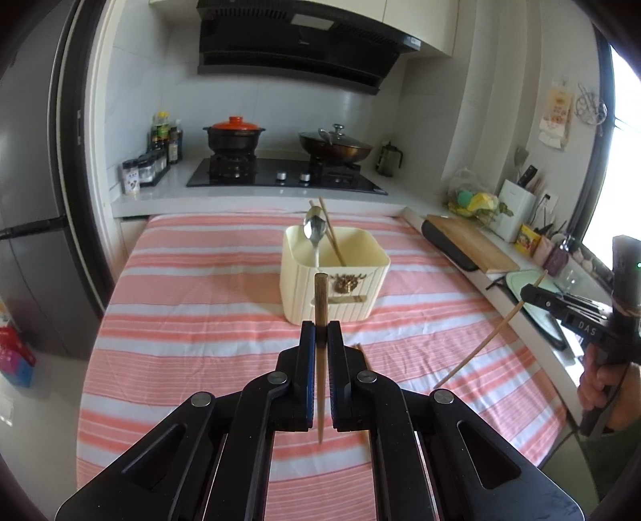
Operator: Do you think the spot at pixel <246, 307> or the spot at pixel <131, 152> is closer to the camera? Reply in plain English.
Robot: Of the spot at pixel <246, 307> and the spot at pixel <131, 152>, the lower depth value goes to the spot at pixel <246, 307>.
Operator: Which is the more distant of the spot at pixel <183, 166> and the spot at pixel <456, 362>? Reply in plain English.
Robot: Measured from the camera, the farther of the spot at pixel <183, 166> and the spot at pixel <456, 362> is the spot at pixel <183, 166>.
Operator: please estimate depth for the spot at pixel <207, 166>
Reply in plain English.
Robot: The scene depth at the spot at pixel <207, 166> is 89.9 cm.
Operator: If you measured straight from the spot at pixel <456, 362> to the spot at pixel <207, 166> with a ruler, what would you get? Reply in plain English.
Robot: A string stretched from the spot at pixel <456, 362> to the spot at pixel <207, 166> would measure 106.5 cm.
